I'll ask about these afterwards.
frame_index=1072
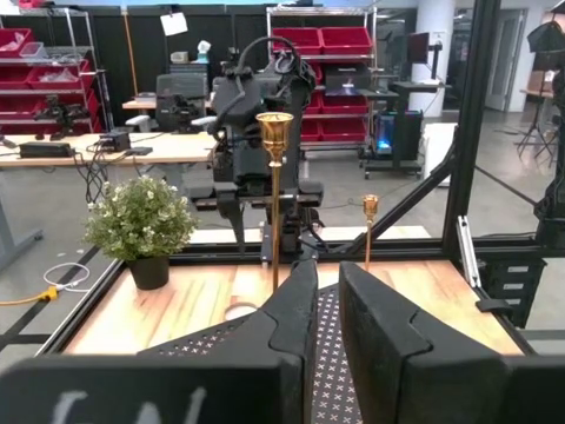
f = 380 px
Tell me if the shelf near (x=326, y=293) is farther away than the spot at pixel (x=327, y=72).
no
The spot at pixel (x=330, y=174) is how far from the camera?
4.38 meters
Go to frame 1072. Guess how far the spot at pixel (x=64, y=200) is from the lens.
3.79 meters
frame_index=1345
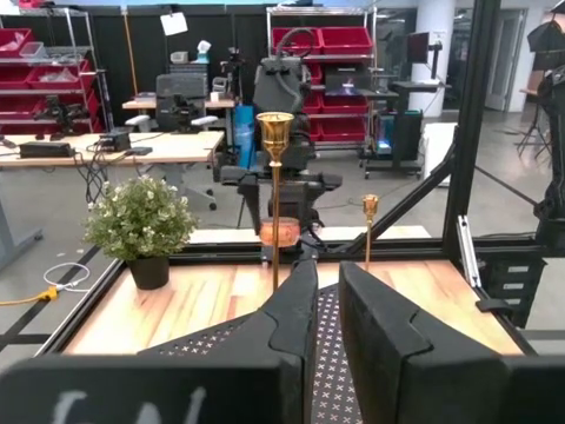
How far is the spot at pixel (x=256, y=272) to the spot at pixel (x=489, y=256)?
0.53 meters
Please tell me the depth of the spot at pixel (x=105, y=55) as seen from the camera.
4.22 meters
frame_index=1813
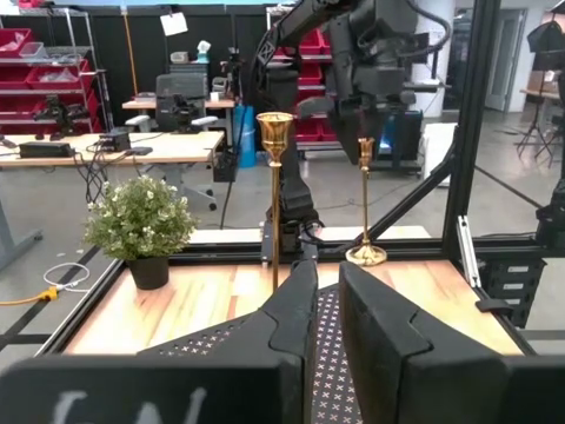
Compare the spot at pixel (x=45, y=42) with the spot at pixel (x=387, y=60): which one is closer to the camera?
the spot at pixel (x=387, y=60)
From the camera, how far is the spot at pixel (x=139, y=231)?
0.68 meters
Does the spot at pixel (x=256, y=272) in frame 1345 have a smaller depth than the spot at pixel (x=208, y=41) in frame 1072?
yes
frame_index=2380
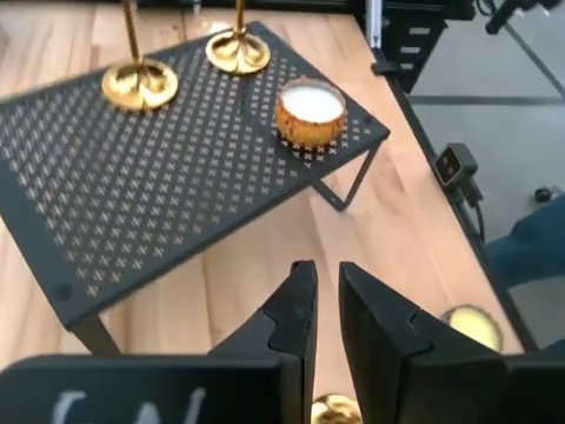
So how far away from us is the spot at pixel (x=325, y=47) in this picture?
0.69 meters
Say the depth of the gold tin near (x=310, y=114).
0.32 meters
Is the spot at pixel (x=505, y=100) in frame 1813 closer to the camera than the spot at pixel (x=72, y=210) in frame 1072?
no
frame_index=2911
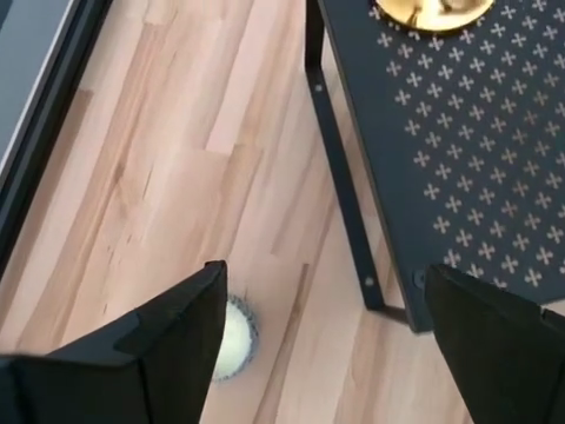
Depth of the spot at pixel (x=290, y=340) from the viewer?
0.30 meters
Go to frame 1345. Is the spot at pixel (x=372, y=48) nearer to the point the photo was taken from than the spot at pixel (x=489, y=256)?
no
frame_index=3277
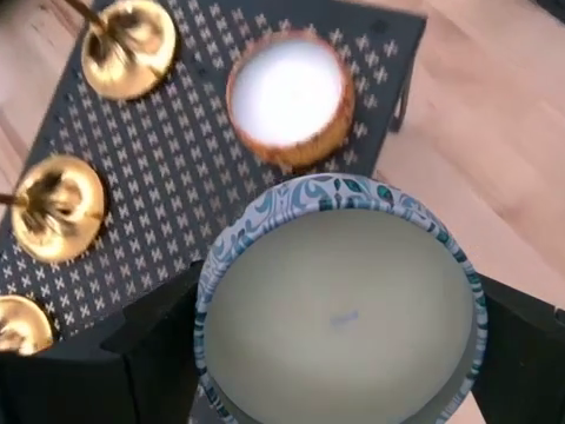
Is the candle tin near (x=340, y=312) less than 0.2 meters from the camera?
yes
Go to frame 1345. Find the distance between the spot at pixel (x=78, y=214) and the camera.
3.43 meters
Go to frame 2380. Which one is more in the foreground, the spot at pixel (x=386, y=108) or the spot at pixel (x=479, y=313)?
the spot at pixel (x=479, y=313)
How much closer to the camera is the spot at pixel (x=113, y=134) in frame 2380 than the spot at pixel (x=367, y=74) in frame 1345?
4.10 meters
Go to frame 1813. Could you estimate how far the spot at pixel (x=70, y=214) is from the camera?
3.43 meters
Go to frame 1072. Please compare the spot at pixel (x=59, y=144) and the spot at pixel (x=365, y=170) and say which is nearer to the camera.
the spot at pixel (x=59, y=144)
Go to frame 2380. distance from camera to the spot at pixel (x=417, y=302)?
0.43 meters
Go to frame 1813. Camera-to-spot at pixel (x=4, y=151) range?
2.33 meters
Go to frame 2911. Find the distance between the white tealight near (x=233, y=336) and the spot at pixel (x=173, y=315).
0.21 meters
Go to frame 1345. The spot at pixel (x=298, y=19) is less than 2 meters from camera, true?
no
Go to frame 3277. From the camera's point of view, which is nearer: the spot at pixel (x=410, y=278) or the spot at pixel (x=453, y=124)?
the spot at pixel (x=410, y=278)
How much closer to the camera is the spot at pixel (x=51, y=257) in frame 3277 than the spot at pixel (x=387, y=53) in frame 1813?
0.27 meters
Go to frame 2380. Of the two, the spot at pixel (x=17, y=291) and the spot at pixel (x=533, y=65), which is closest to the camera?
the spot at pixel (x=17, y=291)
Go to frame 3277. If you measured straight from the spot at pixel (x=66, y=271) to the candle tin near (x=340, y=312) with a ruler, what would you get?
0.22 meters
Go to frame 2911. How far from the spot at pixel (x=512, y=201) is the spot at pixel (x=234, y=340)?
0.19 meters
